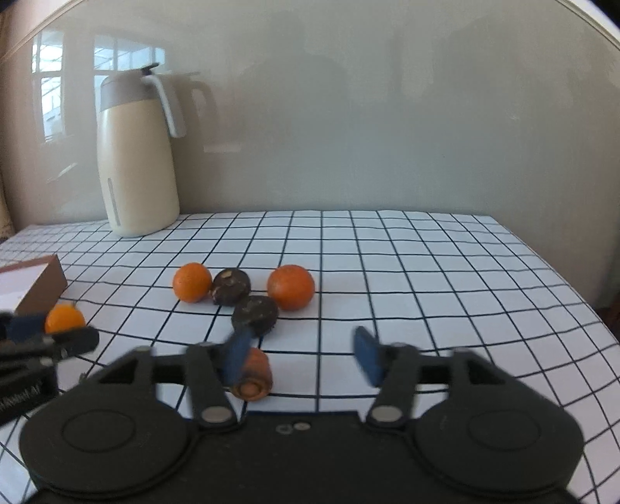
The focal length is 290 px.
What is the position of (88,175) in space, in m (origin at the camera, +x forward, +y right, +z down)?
(0.480, -0.470, -0.191)

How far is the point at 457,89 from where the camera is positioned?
37.4 cm

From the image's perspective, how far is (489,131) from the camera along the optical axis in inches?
15.74

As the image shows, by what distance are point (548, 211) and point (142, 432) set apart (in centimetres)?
71.1

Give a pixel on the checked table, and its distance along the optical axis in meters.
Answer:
[426, 271], 0.311 meters

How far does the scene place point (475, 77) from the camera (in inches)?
14.01

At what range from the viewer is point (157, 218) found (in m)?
0.421

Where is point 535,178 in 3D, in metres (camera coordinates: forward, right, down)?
(0.423, 0.471, -0.170)

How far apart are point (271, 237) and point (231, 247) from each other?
5.7 cm

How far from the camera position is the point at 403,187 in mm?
470

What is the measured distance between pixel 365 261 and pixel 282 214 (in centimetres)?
18.7

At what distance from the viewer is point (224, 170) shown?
0.474 metres

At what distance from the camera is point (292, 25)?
1.144 ft

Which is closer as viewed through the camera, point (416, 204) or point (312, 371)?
point (312, 371)

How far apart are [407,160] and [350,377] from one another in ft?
1.274

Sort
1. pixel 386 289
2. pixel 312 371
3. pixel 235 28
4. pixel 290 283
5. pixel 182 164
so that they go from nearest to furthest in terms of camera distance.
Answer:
1. pixel 312 371
2. pixel 290 283
3. pixel 386 289
4. pixel 235 28
5. pixel 182 164

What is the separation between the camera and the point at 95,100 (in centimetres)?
40.4

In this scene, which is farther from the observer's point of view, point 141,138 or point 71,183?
point 71,183
